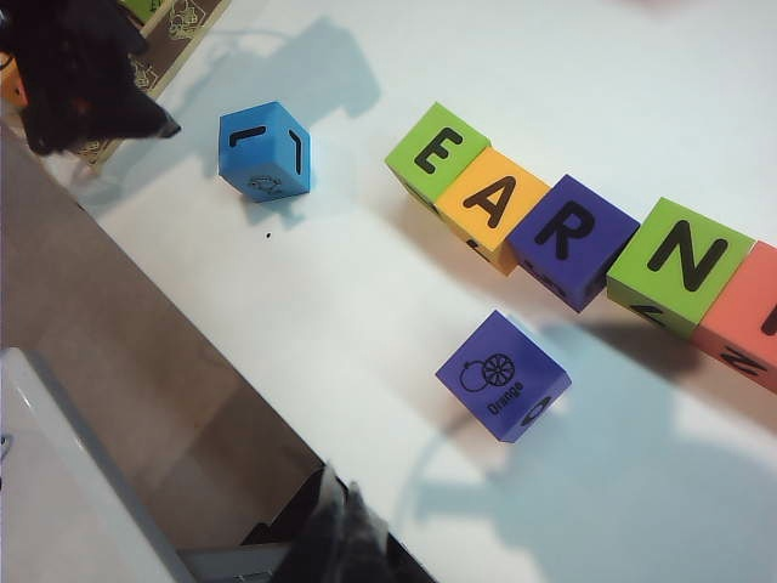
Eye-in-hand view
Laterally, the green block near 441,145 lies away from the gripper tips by 3.2 centimetres to the right.
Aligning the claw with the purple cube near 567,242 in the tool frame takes 10.2 centimetres to the right and 5.9 centimetres down.
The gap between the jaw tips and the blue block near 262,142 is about 36.3 centimetres.
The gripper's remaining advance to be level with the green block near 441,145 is 29.2 centimetres.
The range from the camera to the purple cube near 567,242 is 31.3 centimetres.
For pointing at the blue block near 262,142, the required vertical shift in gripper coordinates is down.
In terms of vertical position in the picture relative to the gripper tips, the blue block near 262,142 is further up.
